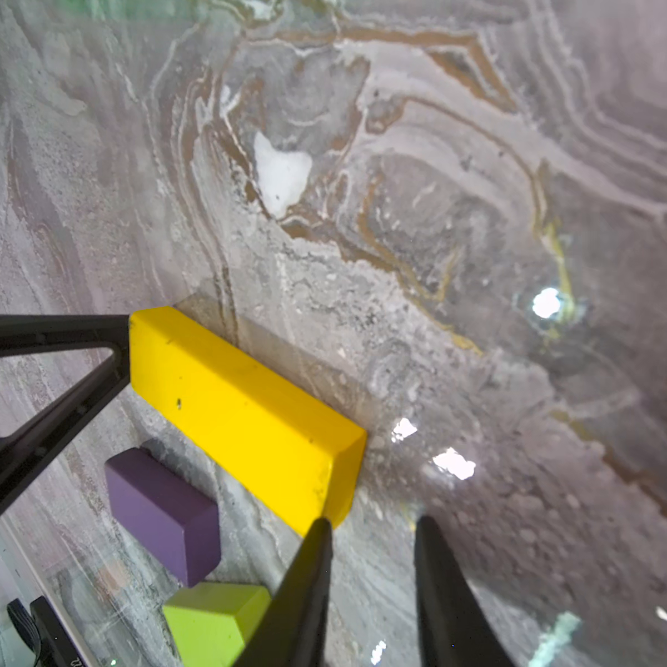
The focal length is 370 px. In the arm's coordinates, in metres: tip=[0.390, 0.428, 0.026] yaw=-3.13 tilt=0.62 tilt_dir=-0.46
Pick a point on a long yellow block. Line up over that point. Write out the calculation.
Long yellow block: pixel (245, 416)
Spot straight below the gripper: (388, 519)
Offset right in the image ~ -0.037 m
Offset up in the image ~ 0.025 m
Image right, in the arm's axes = (cos(yaw), sin(yaw)) = (cos(-3.13), sin(-3.13)) = (-1.000, -0.012)
Image up, in the arm's axes = (-sin(yaw), cos(yaw)) = (0.012, -1.000)
Move = offset right * image right + offset up * image up = -0.037 * (-1.000, -0.012) + 0.025 * (0.012, -1.000) = (0.037, -0.025) m
Target = tip + move = (0.390, 0.428) + (0.037, -0.025) = (0.427, 0.403) m
Distance to move = sqrt(0.037**2 + (-0.025)**2) = 0.045 m
Already lined up (within 0.02 m)? 0.045 >= 0.02, so no
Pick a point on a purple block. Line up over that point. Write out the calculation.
Purple block: pixel (162, 514)
Spot straight below the gripper: (388, 519)
Offset right in the image ~ -0.093 m
Offset up in the image ~ -0.027 m
Image right, in the arm's axes = (cos(yaw), sin(yaw)) = (cos(-3.13), sin(-3.13)) = (-1.000, -0.012)
Image up, in the arm's axes = (-sin(yaw), cos(yaw)) = (0.012, -1.000)
Move = offset right * image right + offset up * image up = -0.093 * (-1.000, -0.012) + (-0.027) * (0.012, -1.000) = (0.093, 0.028) m
Target = tip + move = (0.390, 0.428) + (0.093, 0.028) = (0.483, 0.456) m
Distance to move = sqrt(0.093**2 + 0.028**2) = 0.097 m
Already lined up (within 0.02 m)? 0.097 >= 0.02, so no
